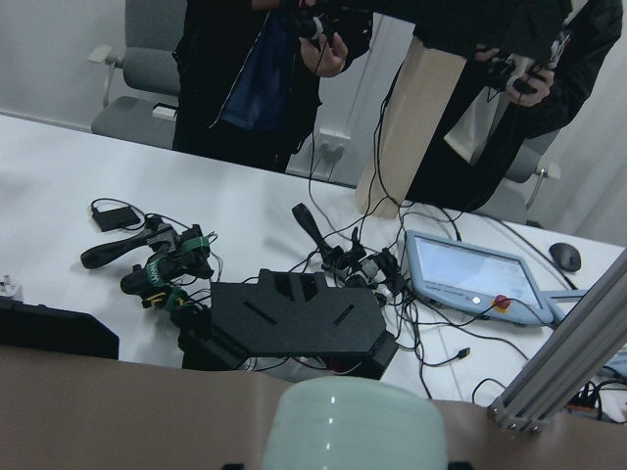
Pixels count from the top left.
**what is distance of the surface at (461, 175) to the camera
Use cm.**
126.8

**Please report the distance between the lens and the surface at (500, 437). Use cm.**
56.4

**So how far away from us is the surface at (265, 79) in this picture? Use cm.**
126.8

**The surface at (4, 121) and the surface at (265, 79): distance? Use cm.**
64.0

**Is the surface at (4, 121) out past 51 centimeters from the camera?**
Yes

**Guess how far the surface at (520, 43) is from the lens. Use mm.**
894

